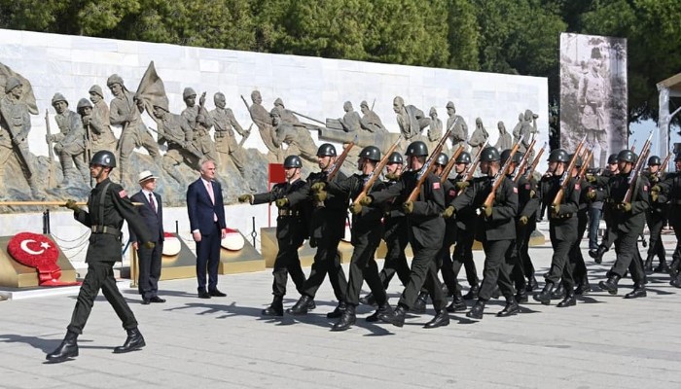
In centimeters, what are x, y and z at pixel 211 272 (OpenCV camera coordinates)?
(-154, 94, 1257)

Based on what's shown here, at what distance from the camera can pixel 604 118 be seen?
3117cm

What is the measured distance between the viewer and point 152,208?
1265 centimetres

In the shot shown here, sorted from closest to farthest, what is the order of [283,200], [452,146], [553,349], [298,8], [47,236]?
[553,349] < [283,200] < [47,236] < [452,146] < [298,8]

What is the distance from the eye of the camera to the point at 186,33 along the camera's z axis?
33.0 m

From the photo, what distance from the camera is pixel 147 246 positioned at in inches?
330

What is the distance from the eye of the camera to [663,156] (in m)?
29.6

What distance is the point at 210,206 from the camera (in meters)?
12.8

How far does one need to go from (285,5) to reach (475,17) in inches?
561

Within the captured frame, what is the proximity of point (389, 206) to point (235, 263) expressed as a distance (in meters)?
6.66

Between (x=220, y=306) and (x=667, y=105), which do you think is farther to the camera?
(x=667, y=105)

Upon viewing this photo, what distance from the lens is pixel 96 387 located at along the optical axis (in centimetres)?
705

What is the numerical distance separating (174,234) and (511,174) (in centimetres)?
643

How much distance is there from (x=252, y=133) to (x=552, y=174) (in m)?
10.5

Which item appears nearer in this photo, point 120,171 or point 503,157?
point 503,157

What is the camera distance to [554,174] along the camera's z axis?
37.3 feet

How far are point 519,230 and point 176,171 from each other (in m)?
10.2

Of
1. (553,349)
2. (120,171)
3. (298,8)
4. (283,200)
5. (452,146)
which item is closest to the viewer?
(553,349)

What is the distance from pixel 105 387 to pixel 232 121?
13.9 metres

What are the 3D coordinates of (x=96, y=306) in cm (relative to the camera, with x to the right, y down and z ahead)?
(-273, 126, 1179)

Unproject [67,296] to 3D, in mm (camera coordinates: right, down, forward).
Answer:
(-3394, 1264, 13070)

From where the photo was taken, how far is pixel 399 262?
10.4 meters
